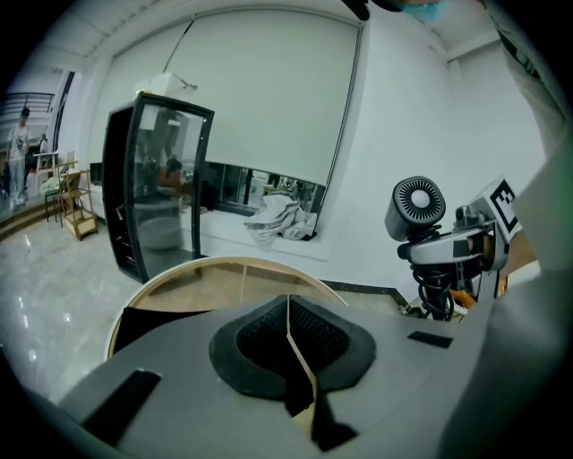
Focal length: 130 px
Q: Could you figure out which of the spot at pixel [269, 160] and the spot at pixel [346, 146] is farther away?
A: The spot at pixel [269, 160].
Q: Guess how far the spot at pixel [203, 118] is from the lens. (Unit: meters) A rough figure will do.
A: 0.51 m.
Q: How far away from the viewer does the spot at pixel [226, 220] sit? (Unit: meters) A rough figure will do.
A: 0.98 m.
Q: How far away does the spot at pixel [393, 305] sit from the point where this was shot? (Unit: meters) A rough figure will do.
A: 1.00 m.
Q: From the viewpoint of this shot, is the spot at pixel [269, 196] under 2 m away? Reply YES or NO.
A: YES.
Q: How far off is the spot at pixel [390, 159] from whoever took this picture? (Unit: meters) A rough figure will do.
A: 0.74 m.
